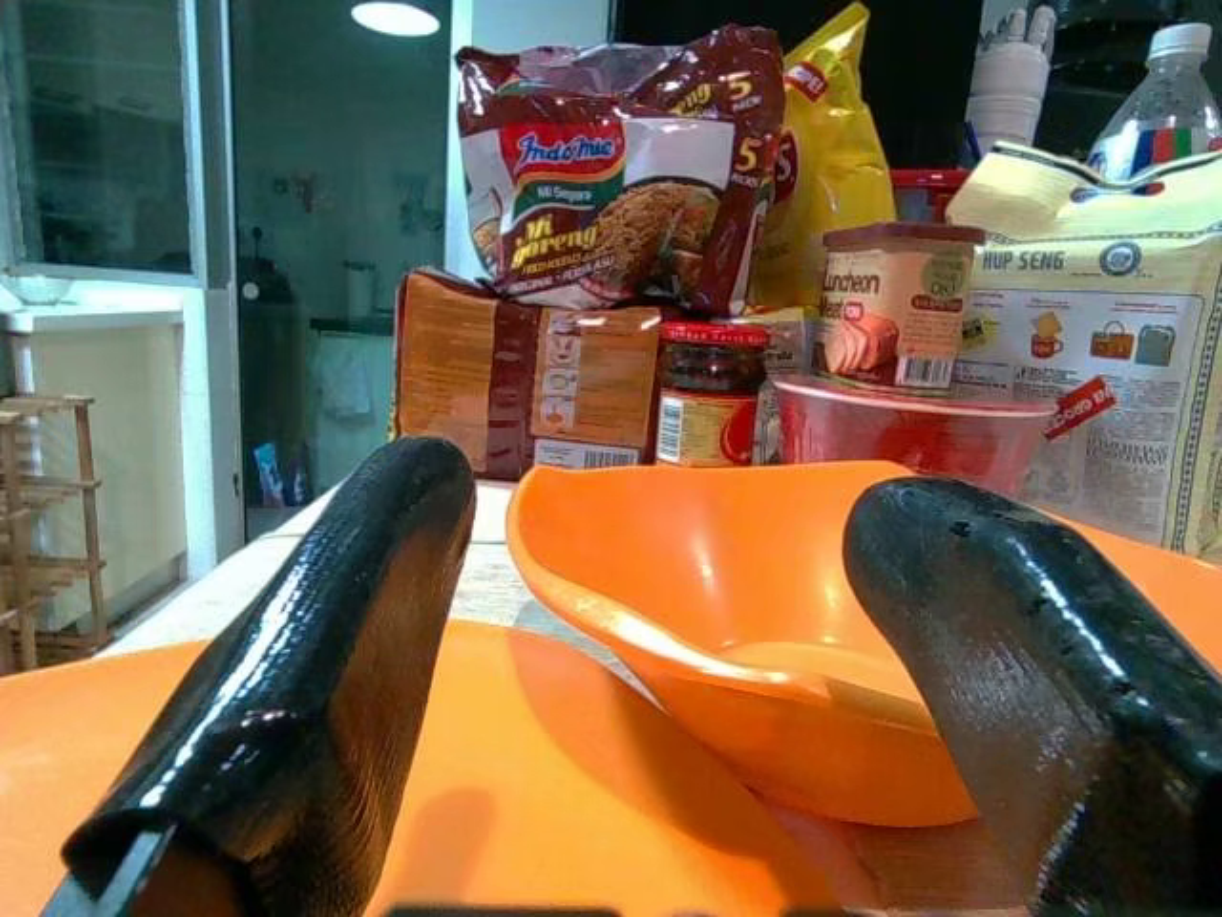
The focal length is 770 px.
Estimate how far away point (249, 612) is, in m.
0.066
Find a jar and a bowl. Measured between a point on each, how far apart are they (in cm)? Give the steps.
Jar: pixel (711, 371), depth ≈ 42.3 cm
Bowl: pixel (982, 444), depth ≈ 33.5 cm
Difference across the image ≈ 11.4 cm
Depth difference = 42.3 - 33.5 = 8.8 cm
Total distance = sqrt(difference across the image^2 + depth difference^2) = sqrt(11.4^2 + 8.8^2) = 14.4 cm
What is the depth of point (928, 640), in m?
0.088
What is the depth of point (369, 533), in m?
0.073
